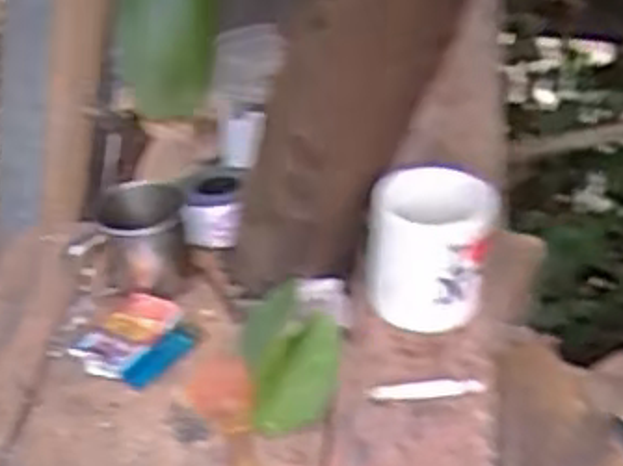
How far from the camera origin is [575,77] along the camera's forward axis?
1.602m

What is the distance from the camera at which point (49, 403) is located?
812 millimetres

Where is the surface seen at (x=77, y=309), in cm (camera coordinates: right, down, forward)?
(-20.6, 6.6, 91.5)

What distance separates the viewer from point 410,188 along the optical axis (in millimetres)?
813

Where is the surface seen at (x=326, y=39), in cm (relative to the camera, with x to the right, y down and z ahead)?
(0.7, -13.1, 75.3)

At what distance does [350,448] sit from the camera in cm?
72.7

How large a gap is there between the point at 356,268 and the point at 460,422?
0.184m

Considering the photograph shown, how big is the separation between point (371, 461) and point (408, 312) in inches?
5.50

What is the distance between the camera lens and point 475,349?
31.69 inches

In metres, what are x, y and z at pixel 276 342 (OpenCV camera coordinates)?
(-0.029, 0.087, 0.845)

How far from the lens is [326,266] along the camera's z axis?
0.891 meters

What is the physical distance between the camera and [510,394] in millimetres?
757

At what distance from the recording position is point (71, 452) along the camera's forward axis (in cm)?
77.2

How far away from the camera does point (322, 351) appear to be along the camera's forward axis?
817mm
